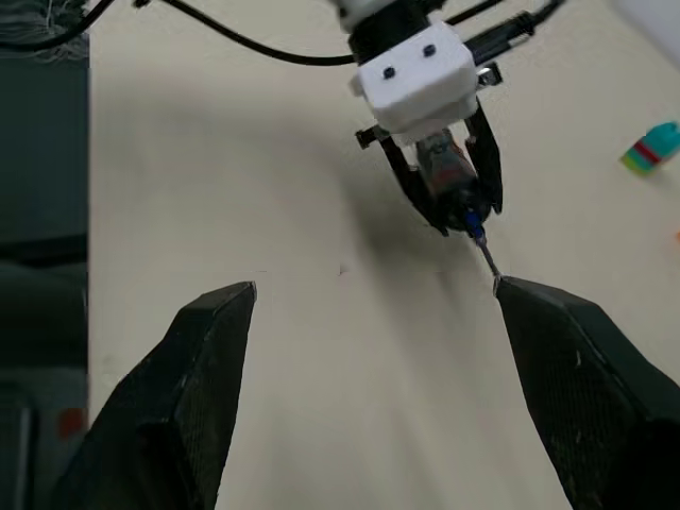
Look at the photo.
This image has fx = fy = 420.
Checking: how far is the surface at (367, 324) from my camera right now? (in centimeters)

Around 28.5 cm.

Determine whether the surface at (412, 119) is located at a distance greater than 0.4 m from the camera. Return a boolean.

False

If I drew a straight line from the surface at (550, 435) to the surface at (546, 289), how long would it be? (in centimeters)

That's roughly 2.8 cm.

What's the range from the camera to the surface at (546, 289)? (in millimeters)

It's about 86 mm away.

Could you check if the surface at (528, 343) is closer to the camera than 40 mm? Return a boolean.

False

